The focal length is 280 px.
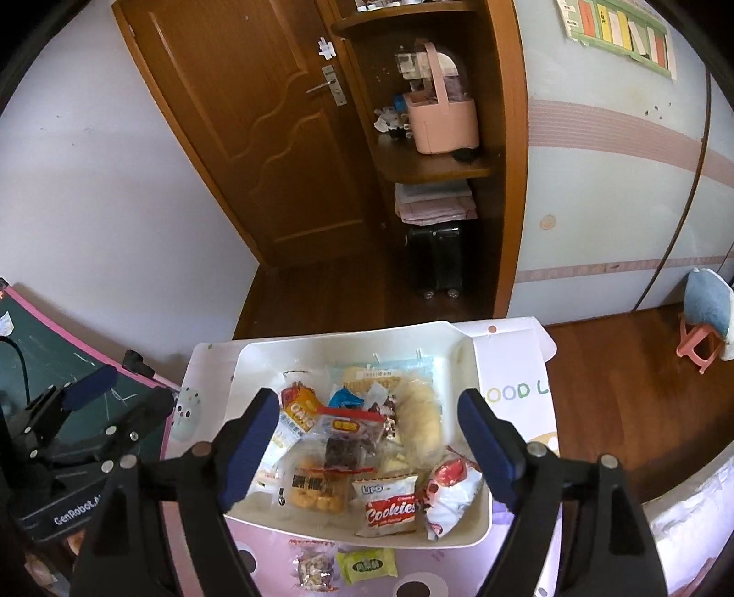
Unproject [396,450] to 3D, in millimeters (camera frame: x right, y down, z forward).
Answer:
(32, 151, 288)

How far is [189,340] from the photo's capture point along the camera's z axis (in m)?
1.07

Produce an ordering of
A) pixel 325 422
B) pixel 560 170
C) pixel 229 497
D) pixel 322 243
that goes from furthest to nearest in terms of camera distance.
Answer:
pixel 322 243
pixel 560 170
pixel 325 422
pixel 229 497

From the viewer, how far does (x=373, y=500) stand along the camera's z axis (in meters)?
0.24

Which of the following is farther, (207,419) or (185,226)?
(185,226)

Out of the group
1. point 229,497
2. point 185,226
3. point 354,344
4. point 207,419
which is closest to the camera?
point 229,497

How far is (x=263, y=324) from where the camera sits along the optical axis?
4.726 feet

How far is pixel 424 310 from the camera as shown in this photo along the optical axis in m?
1.24

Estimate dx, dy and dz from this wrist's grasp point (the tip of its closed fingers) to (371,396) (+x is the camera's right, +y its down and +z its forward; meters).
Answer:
(0.003, 0.061, 0.200)

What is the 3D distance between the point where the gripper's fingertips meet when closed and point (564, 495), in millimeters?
95

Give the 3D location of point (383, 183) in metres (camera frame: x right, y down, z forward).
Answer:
(0.073, -0.615, 1.198)

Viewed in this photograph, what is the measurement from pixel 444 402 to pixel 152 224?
4.063 ft

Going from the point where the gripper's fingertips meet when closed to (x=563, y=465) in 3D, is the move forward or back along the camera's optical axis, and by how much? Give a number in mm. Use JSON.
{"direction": "back", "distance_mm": 69}

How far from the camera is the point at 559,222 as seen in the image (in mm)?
604

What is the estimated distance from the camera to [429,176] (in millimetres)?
610

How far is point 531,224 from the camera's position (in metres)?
0.63

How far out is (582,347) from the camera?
0.92 meters

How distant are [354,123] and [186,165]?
84.6 cm

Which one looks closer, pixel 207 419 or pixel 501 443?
pixel 501 443

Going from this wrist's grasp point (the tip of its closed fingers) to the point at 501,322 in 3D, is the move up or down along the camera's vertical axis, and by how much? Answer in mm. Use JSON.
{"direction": "up", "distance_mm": 26}

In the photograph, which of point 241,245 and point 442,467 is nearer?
point 442,467

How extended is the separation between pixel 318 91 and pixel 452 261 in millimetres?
894

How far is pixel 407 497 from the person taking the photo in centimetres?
24.4

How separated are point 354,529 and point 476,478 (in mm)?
152

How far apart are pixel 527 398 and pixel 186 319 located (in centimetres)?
127.8

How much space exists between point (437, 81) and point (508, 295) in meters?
0.68

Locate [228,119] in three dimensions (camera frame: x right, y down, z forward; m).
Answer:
(-0.630, -0.886, 0.920)
